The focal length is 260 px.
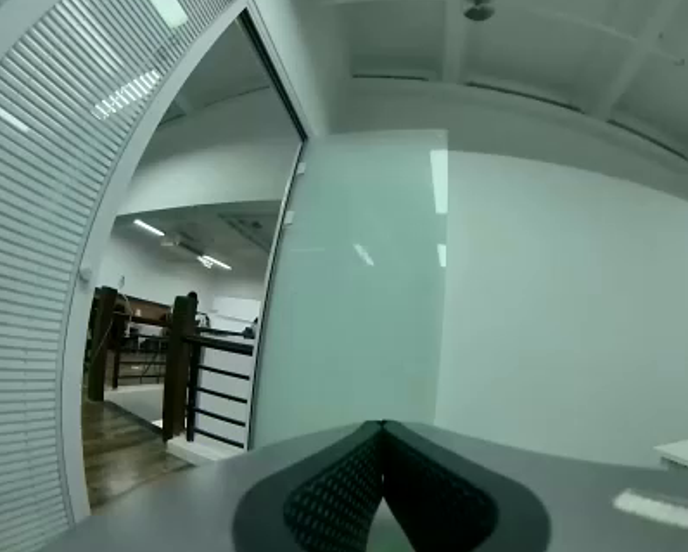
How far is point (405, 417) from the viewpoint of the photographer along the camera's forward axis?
3.223ft

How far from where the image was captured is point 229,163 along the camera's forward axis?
245.7 cm

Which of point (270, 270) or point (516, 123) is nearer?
point (270, 270)

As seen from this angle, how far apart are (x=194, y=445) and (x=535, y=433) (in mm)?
2411

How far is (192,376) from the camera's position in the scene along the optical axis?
196.2 cm

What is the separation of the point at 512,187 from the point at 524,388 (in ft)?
3.806

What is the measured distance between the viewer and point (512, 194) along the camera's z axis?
1332mm

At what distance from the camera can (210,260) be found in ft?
13.678

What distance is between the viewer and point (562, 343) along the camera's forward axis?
1.042m

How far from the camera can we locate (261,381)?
4.102 ft

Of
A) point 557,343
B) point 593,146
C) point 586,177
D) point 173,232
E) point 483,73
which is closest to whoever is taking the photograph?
point 557,343

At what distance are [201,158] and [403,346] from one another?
9.443 ft

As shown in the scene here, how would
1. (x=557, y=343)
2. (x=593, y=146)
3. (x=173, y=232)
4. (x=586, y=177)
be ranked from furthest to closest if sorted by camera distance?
1. (x=173, y=232)
2. (x=593, y=146)
3. (x=586, y=177)
4. (x=557, y=343)

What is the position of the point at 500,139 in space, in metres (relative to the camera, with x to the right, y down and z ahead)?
(1.194, -1.104, 1.708)

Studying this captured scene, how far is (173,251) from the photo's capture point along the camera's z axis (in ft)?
13.931

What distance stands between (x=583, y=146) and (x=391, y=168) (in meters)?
1.772

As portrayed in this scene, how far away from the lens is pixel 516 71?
69.19 inches

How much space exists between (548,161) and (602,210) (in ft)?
1.856

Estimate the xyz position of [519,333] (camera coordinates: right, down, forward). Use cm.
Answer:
(87.3, 28.0, 110.3)

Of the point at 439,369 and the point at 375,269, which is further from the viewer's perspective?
the point at 375,269

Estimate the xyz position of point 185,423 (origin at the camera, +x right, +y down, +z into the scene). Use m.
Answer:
(-1.370, 1.207, 1.867)

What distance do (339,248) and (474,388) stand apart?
3.137 feet

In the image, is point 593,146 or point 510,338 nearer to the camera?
point 510,338
